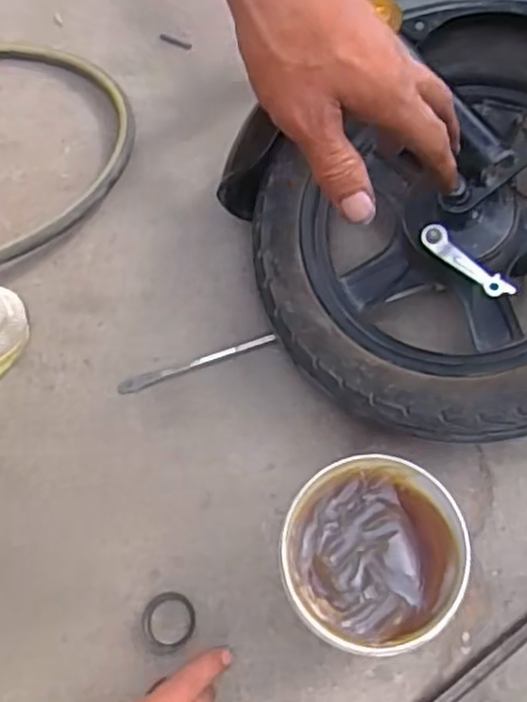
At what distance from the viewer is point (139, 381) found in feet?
2.09

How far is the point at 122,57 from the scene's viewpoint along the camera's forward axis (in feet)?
2.53

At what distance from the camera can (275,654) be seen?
550 millimetres

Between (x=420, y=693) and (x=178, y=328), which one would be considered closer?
(x=420, y=693)

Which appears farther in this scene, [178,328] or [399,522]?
[178,328]

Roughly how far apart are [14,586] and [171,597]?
12.2cm

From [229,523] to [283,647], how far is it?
0.334 feet

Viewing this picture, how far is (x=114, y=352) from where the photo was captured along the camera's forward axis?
0.65 meters

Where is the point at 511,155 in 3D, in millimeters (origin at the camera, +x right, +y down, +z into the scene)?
(184, -146, 507)

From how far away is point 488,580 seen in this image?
563 mm

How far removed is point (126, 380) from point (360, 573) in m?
0.27

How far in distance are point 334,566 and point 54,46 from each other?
61.1cm

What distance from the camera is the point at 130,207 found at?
702 millimetres

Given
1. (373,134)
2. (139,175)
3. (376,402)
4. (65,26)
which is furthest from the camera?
(65,26)

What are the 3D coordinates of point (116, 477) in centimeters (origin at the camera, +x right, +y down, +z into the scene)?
(-11.9, 10.3, 61.0)

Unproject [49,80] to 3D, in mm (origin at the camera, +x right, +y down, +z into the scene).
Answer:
(-223, -285, 758)

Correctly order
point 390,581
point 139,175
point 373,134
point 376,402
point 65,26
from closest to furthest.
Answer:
point 390,581 < point 376,402 < point 373,134 < point 139,175 < point 65,26

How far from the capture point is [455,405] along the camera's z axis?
53.1 cm

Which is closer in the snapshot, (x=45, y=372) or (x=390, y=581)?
(x=390, y=581)

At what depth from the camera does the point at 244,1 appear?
0.933ft

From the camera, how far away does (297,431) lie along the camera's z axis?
0.62m

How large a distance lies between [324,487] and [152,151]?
15.85 inches
